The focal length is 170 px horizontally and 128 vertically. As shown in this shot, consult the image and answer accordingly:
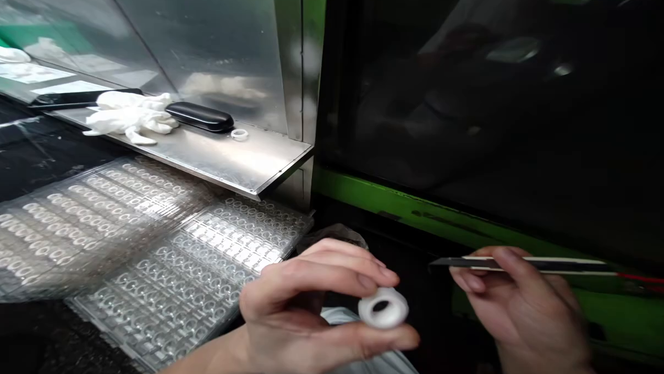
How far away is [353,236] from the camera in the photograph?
0.863 metres

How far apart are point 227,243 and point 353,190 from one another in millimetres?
446

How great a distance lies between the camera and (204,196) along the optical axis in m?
0.556

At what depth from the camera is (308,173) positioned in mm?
379

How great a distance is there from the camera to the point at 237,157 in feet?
0.853

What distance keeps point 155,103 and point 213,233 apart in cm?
43.0

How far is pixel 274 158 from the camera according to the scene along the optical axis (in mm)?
265

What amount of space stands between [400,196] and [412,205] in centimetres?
6.5

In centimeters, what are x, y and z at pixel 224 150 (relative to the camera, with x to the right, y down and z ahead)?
(-17.3, -7.7, 27.1)

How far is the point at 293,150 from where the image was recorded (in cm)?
28.6

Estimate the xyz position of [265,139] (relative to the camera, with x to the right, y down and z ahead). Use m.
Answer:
(-0.117, -0.111, 0.304)

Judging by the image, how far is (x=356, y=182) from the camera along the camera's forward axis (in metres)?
0.562

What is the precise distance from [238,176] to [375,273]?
0.721 feet

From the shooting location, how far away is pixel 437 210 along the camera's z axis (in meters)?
0.535

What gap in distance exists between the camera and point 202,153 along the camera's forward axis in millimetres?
259

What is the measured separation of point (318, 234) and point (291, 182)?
0.562 meters

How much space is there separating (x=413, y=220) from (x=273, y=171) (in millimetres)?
569

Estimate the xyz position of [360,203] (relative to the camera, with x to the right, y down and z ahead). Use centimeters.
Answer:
(10.7, 8.1, 65.3)
